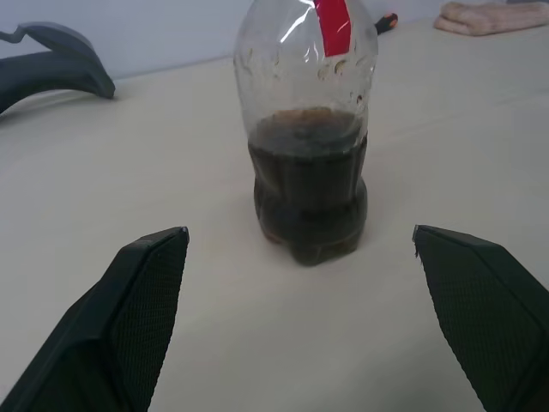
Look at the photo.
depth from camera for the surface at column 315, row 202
16.6 centimetres.
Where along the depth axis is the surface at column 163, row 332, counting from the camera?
7.9 centimetres.
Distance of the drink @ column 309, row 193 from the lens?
16.2 centimetres.
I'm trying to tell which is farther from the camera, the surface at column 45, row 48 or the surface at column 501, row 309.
The surface at column 45, row 48.
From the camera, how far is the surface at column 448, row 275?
8.5 centimetres.
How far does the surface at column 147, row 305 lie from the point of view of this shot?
7.0 centimetres.
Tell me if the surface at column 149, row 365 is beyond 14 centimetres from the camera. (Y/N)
N.
